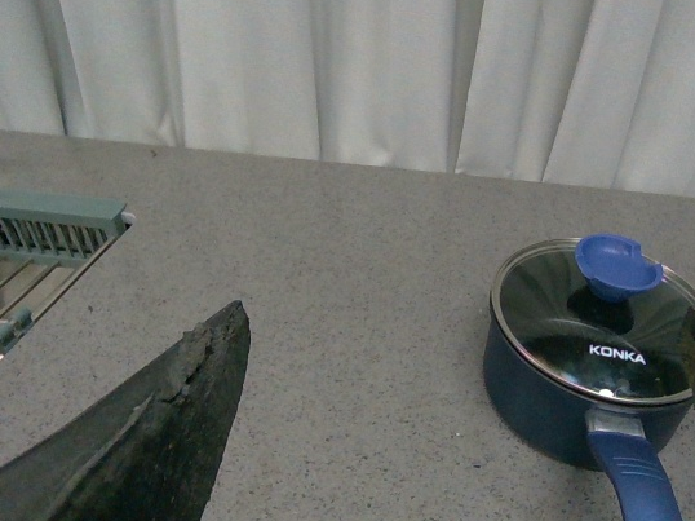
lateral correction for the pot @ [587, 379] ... Right.
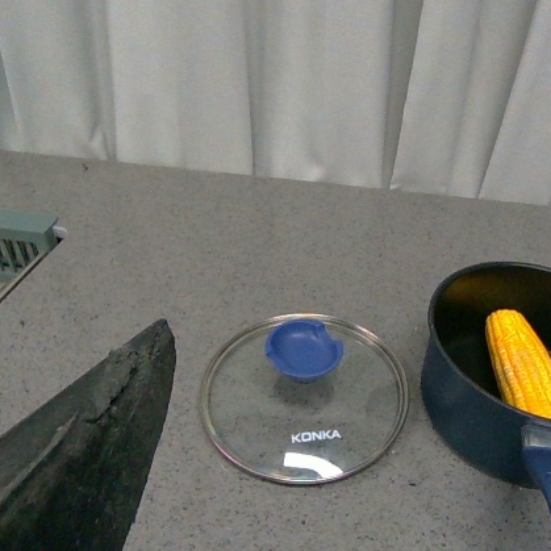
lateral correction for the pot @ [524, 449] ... Right.
